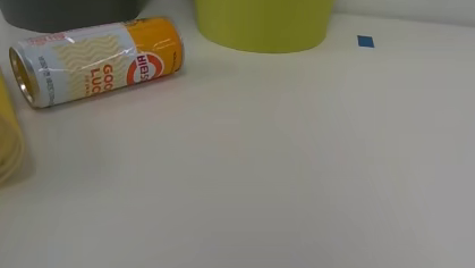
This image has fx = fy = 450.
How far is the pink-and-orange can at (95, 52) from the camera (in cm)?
36.7
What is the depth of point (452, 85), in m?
0.46
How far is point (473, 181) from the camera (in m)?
0.32
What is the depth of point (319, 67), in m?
0.47
